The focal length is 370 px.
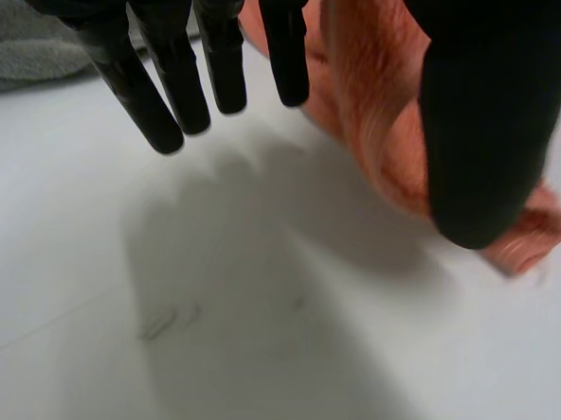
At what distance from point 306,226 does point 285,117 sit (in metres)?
0.089

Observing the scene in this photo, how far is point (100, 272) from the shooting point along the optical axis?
0.685 ft

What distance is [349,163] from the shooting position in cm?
23.1

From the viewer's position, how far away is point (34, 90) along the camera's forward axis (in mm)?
334

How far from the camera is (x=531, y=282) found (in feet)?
0.591

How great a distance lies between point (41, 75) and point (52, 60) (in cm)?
2.0

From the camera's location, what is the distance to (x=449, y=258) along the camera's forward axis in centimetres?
19.1

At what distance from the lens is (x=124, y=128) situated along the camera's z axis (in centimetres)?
27.3

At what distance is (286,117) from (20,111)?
236 mm

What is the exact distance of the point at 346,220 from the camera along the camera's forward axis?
20.9 centimetres

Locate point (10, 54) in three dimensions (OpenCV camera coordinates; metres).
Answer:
(-0.242, -0.140, 0.335)

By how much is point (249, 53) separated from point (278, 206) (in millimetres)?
158

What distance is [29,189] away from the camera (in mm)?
251

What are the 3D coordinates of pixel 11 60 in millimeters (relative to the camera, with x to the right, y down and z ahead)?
(-242, -135, 336)
